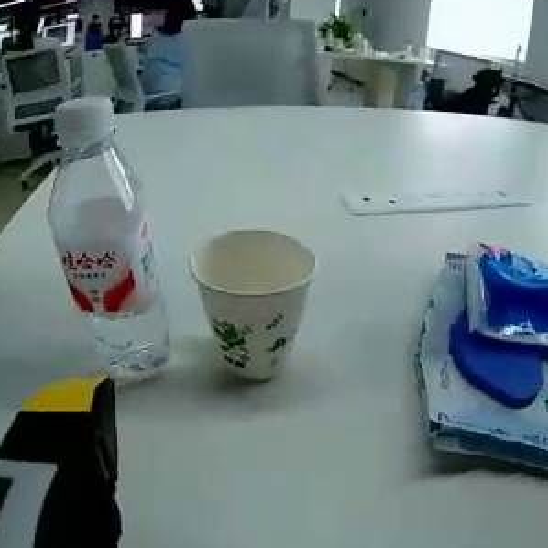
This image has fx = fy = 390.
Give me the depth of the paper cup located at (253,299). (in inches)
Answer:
7.8 inches.
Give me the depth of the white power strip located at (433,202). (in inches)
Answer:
20.2 inches.
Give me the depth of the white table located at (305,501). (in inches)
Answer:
6.6 inches.
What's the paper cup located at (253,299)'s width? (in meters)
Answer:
0.061 meters.
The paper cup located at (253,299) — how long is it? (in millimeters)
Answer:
91 millimeters.
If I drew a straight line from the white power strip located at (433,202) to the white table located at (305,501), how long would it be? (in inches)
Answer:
16.4 inches.
